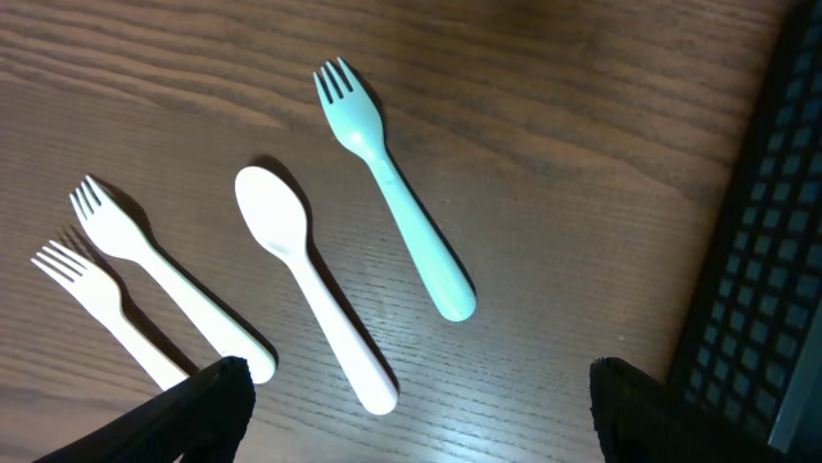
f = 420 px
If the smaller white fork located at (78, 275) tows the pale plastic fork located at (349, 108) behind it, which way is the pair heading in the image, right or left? Left.
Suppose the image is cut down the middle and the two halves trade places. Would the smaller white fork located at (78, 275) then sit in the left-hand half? No.
